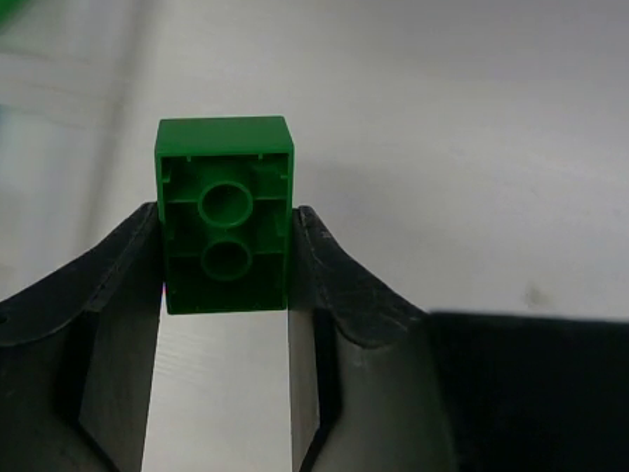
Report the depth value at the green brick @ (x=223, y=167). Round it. 0.13 m
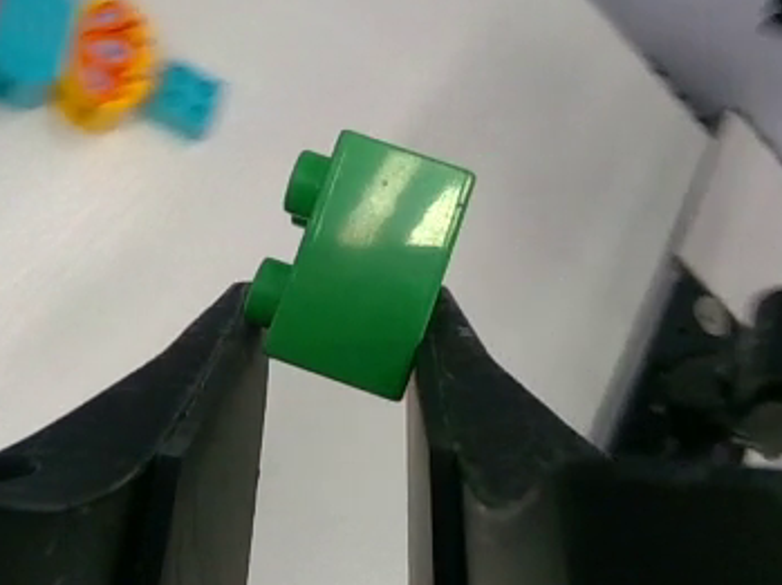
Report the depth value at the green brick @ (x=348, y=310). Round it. 0.12 m
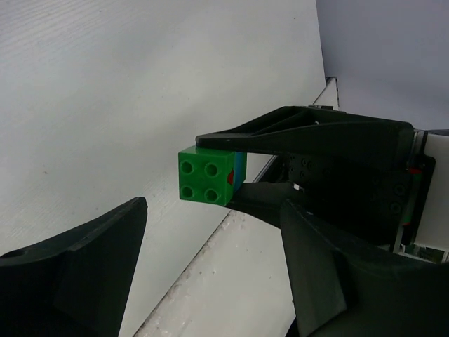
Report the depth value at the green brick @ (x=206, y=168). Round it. 0.16 m
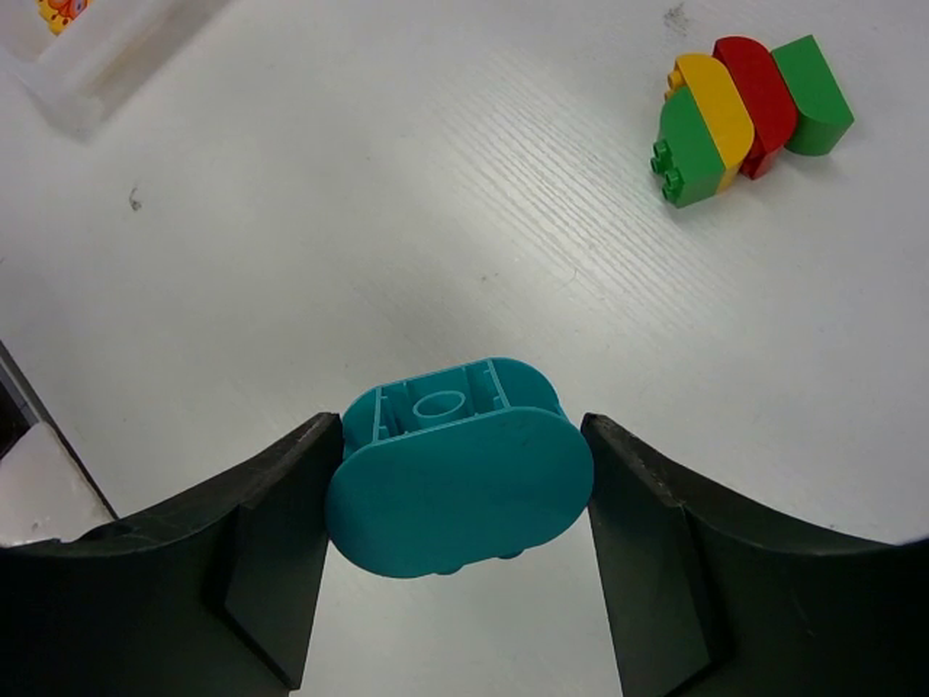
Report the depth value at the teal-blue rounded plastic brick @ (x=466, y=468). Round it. 0.13 m
